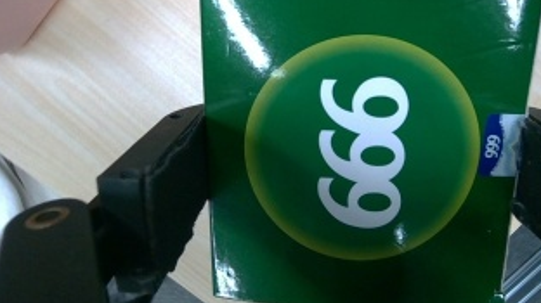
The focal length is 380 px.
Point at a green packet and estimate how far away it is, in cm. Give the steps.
Location: (368, 52)
Endpoints: (207, 130), (514, 133)
Apparent size = √((514 - 207)² + (133 - 130)²) = 307 px
Physical size ≈ 7.0 cm
Distance = focal length · physical size / apparent size = 380 · 7.0 / 307 = 8.7 cm
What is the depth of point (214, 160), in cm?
9.1
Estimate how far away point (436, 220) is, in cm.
8.8
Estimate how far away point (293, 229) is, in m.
0.092
